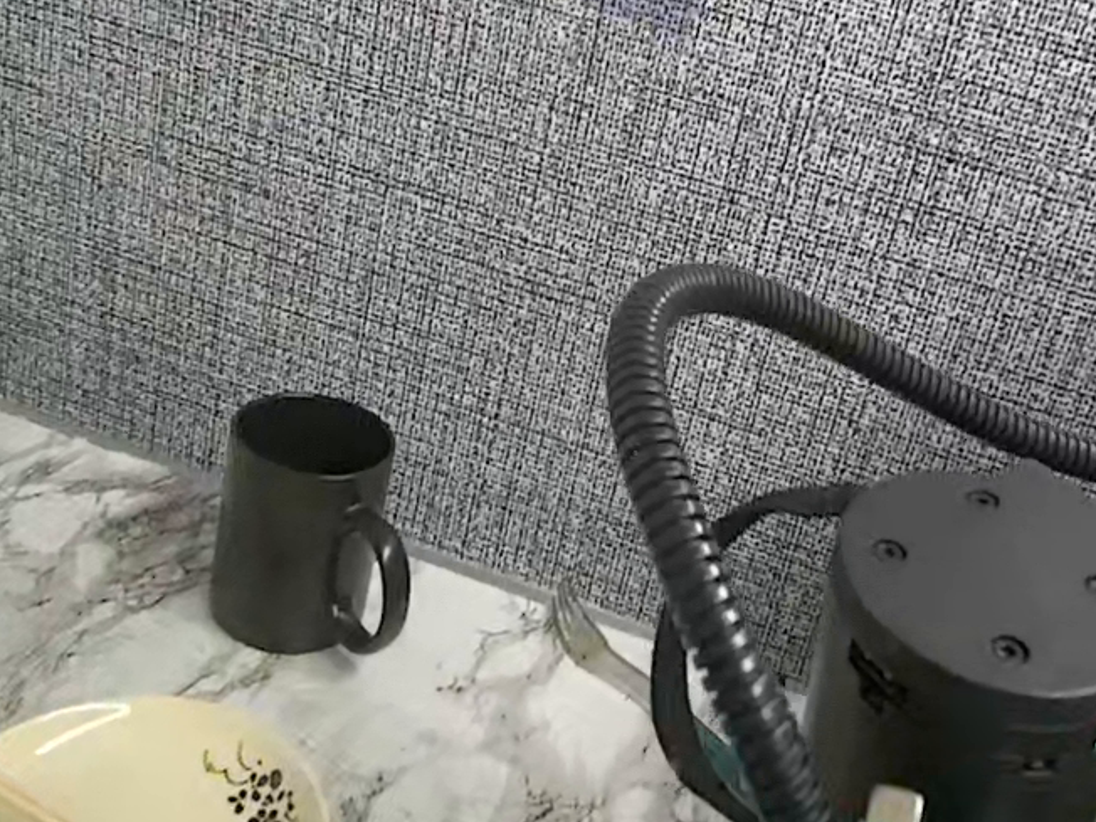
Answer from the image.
From what you can see, is the black mug too wide to fit between fingers opened to 170 mm?
A. No
B. Yes
Answer: A.
Move the black mug, not the camera: which way, horizontally, gets it centred in the image?
A. right
B. left
Answer: A.
